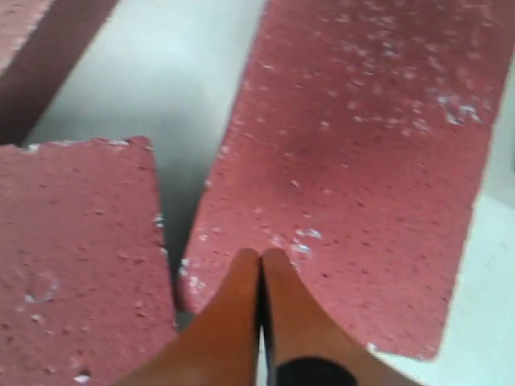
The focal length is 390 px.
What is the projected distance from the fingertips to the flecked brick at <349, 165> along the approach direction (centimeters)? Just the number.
5.7
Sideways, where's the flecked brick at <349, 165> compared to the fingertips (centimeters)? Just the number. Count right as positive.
+3.8
